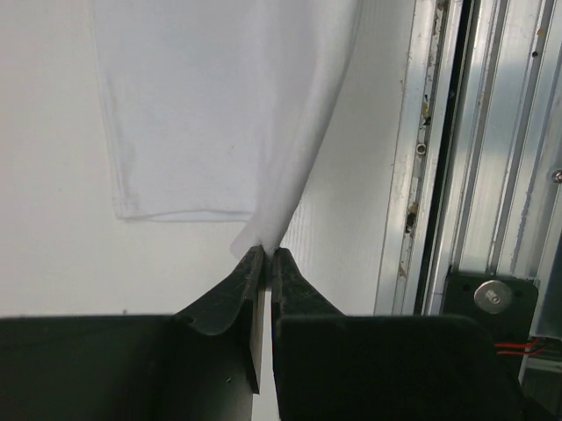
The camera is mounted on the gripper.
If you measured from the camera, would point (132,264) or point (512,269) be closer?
point (512,269)

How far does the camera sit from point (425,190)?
27.9 cm

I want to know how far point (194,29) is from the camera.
28.0 cm

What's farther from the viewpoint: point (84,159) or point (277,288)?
point (84,159)

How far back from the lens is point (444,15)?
25.4 cm

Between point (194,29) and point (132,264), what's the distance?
22.5 cm

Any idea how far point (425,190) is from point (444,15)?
13.2 cm

